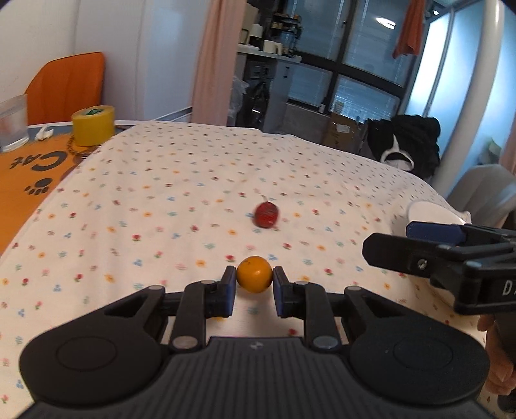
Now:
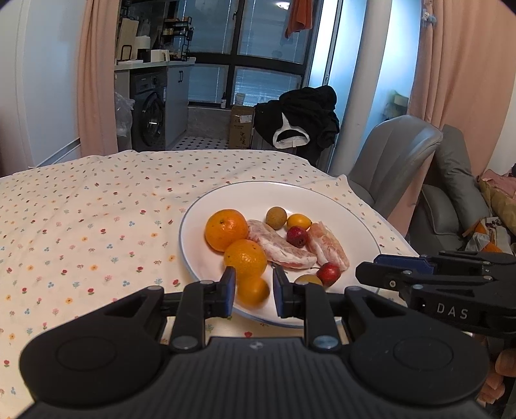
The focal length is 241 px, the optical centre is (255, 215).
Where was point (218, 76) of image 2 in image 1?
[321, 80]
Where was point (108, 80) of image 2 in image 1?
[230, 58]
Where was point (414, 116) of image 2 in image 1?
[504, 168]
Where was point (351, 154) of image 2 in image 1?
[444, 189]
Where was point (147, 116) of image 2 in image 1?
[253, 103]
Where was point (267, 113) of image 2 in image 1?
[380, 131]
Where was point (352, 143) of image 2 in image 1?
[447, 179]
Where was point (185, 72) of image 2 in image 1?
[290, 69]
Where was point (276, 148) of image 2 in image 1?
hidden
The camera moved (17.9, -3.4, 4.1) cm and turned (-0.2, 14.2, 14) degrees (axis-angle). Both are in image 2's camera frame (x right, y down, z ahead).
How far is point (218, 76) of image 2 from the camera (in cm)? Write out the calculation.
Same point in image 1: (321, 80)
Lens distortion: too large to triangulate
Depth by eye ≈ 236.8 cm
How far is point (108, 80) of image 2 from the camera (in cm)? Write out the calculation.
Same point in image 1: (230, 58)
Lens distortion: too large to triangulate
Depth by eye ≈ 88.0 cm
